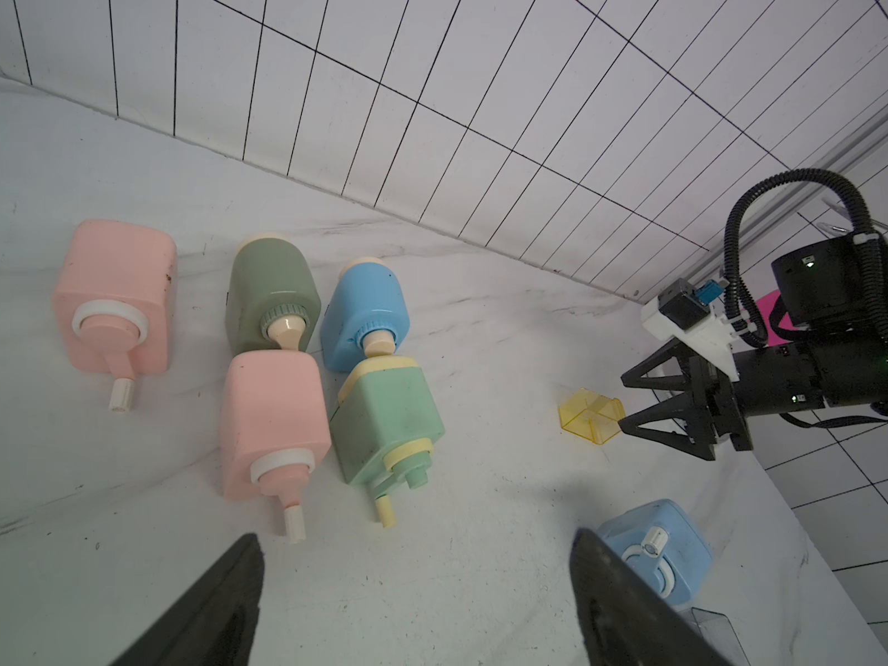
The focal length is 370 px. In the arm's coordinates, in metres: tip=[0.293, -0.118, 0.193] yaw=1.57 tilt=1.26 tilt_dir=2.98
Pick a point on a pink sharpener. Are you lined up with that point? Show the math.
Pink sharpener: at (114, 294)
Where the gripper would land, going straight down: (258, 637)
Gap right in the picture ≈ -0.127 m
Gap up in the picture ≈ 0.131 m
Picture right, in the arm's axes = (cos(yaw), sin(yaw)) = (cos(1.57), sin(1.57)) = (0.001, 1.000)
Picture up, in the arm's axes = (-sin(yaw), cos(yaw)) = (-1.000, 0.001)
Move = gap right × picture right + gap up × picture up = -0.127 × (0.001, 1.000) + 0.131 × (-1.000, 0.001) = (-0.131, -0.127) m
New position = tip + move = (0.293, -0.118) + (-0.131, -0.127) = (0.162, -0.245) m
Distance to move = √((-0.131)² + (-0.127)²) = 0.182 m
Lined up (within 0.02 m)? 0.182 ≥ 0.02, so no
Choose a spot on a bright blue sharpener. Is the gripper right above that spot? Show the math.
Bright blue sharpener: at (655, 537)
Where the gripper would land, going straight down: (258, 637)
Gap right in the picture ≈ 0.241 m
Gap up in the picture ≈ 0.054 m
Picture right, in the arm's axes = (cos(yaw), sin(yaw)) = (cos(1.57), sin(1.57)) = (0.001, 1.000)
Picture up, in the arm's axes = (-sin(yaw), cos(yaw)) = (-1.000, 0.001)
Move = gap right × picture right + gap up × picture up = 0.241 × (0.001, 1.000) + 0.054 × (-1.000, 0.001) = (-0.054, 0.241) m
New position = tip + move = (0.293, -0.118) + (-0.054, 0.241) = (0.239, 0.123) m
Distance to move = √((-0.054)² + 0.241²) = 0.247 m
Lined up (within 0.02 m)? 0.247 ≥ 0.02, so no
